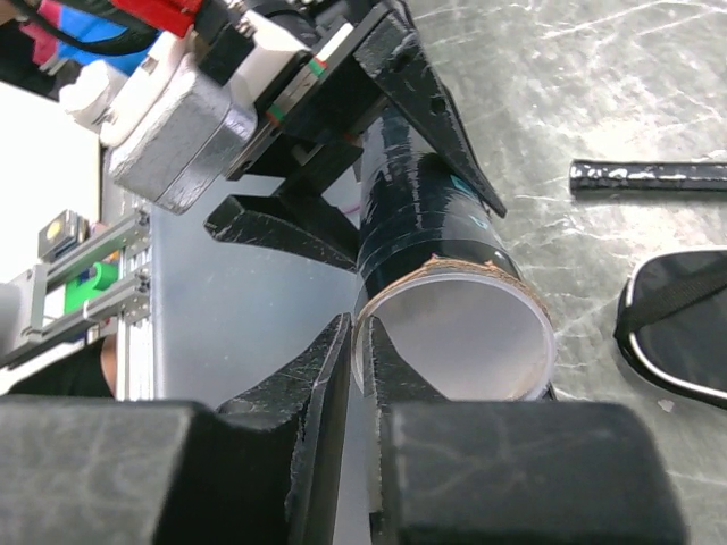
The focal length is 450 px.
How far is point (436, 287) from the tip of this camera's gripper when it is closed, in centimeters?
3.0

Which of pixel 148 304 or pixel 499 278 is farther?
pixel 148 304

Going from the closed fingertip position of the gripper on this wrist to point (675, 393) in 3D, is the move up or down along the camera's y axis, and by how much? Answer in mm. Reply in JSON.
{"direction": "down", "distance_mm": 66}

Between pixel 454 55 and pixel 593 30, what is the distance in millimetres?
146

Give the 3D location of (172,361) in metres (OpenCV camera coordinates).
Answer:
(-0.278, 0.127, 0.616)

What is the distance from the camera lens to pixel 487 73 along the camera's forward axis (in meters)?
0.485

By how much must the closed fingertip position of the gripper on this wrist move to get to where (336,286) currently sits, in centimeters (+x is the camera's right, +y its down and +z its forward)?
(-3.5, 0.0, 35.7)

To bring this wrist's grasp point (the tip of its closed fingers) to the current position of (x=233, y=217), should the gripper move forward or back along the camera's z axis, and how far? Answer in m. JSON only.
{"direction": "forward", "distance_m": 0.036}

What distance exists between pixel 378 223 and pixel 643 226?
0.289 meters

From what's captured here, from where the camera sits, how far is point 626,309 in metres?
0.320

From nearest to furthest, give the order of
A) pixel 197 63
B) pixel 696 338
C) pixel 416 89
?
pixel 197 63 < pixel 416 89 < pixel 696 338

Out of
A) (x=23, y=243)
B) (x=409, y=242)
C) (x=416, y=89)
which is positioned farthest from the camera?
(x=23, y=243)

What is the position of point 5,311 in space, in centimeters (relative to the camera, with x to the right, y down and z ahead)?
(-68.0, 7.7, 81.8)

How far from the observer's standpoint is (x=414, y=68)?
0.168 m

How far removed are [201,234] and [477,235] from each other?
0.581 meters

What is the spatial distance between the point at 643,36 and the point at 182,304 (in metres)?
0.631

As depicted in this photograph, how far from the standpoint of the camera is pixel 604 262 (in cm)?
37.5

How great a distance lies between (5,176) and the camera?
2.259 m

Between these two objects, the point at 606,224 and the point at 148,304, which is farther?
the point at 148,304

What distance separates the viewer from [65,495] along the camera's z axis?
0.030m

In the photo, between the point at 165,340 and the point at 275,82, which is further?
the point at 165,340

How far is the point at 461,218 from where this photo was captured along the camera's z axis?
0.167 metres

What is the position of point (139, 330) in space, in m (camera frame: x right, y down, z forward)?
(-0.356, 0.093, 0.677)

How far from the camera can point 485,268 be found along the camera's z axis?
0.136 meters

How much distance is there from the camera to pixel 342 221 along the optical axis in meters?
0.257

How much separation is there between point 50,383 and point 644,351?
0.924m

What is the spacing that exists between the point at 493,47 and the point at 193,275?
1.614 feet
